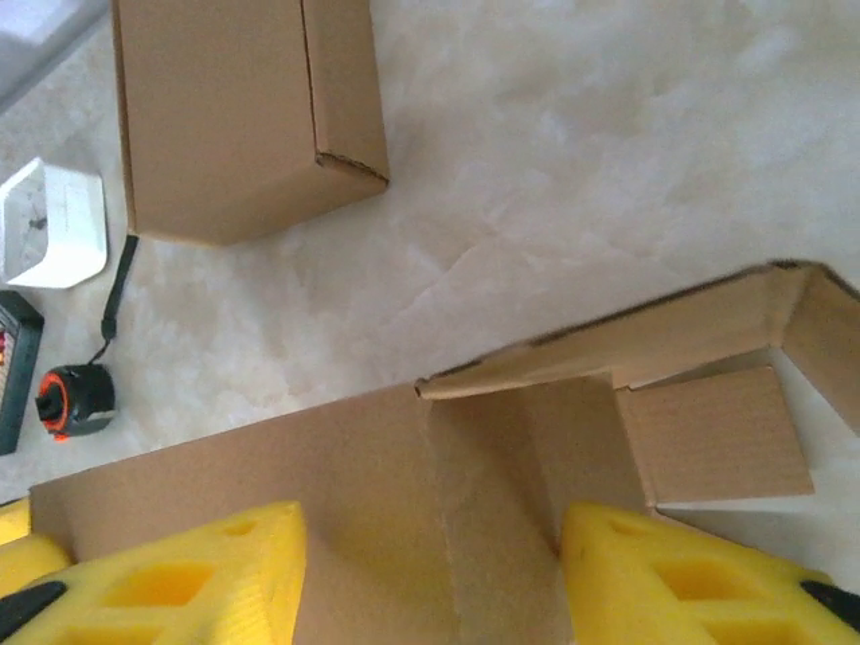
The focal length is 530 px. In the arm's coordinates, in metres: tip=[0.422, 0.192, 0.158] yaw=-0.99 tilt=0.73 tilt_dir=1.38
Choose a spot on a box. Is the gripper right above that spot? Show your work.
Box: pixel (251, 108)
Where the gripper would land: (433, 527)
Gap right in the picture ≈ -0.156 m
Gap up in the picture ≈ 0.148 m
Picture right, in the arm's axes = (cos(yaw), sin(yaw)) = (cos(-0.99), sin(-0.99)) = (0.549, -0.836)
Picture up, in the arm's axes = (-sin(yaw), cos(yaw)) = (0.836, 0.549)
Move = gap right · picture right + gap up · picture up = -0.156 · (0.549, -0.836) + 0.148 · (0.836, 0.549) = (0.038, 0.212) m
Target = tip + move = (0.422, 0.192) + (0.038, 0.212) = (0.460, 0.404) m
Length of the move = √(0.038² + 0.212²) = 0.215 m
Lined up (within 0.02 m)? 0.215 ≥ 0.02, so no
